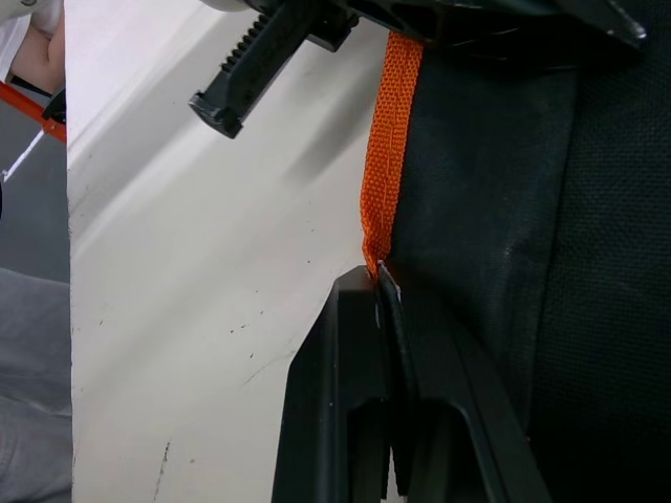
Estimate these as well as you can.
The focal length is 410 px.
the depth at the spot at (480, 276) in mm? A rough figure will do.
89
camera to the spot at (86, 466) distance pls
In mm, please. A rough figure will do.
142
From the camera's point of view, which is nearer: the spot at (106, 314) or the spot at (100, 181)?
spot at (106, 314)
